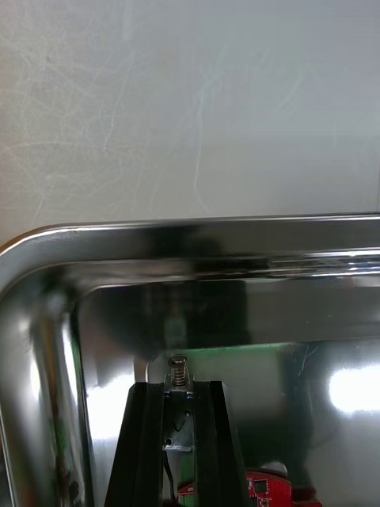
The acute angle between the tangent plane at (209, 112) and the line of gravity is 90°.
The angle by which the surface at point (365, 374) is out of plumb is 90°.
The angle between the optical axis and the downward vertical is 12°.
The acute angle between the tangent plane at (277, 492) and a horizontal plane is 11°.
